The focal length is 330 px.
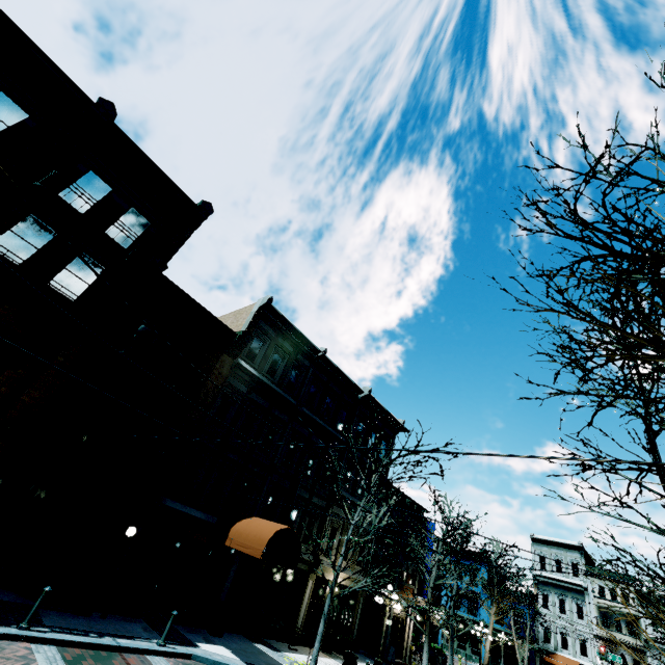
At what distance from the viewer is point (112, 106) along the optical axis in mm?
13383

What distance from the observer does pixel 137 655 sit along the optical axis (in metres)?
9.59

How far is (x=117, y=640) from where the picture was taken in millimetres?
9672

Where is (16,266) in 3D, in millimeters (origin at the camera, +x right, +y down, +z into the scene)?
(-9969, -2079, 10477)

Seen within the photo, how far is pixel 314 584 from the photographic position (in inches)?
712

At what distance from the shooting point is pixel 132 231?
14094 mm

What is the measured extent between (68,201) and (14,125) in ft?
9.05

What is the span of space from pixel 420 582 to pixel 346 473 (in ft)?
39.8

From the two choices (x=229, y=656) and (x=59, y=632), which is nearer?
(x=59, y=632)

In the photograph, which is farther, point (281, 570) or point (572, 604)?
point (572, 604)

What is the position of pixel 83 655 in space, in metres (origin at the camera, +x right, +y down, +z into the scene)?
(-6.36, 8.24, 8.49)

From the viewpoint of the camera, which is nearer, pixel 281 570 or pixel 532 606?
pixel 281 570

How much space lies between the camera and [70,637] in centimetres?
877

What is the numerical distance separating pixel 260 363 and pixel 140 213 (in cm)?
898

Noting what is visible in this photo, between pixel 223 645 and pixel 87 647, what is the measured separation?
18.5ft

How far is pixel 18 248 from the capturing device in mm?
11203

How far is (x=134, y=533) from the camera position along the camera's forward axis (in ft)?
38.4

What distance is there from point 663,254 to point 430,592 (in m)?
22.6

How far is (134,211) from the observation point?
14320 mm

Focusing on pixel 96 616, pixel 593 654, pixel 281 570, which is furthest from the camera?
pixel 593 654

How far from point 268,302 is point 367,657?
21989 mm

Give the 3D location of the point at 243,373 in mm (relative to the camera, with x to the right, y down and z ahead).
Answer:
(-4588, 2120, 17172)

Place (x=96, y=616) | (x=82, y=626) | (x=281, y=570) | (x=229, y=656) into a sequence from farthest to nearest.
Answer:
1. (x=281, y=570)
2. (x=229, y=656)
3. (x=96, y=616)
4. (x=82, y=626)
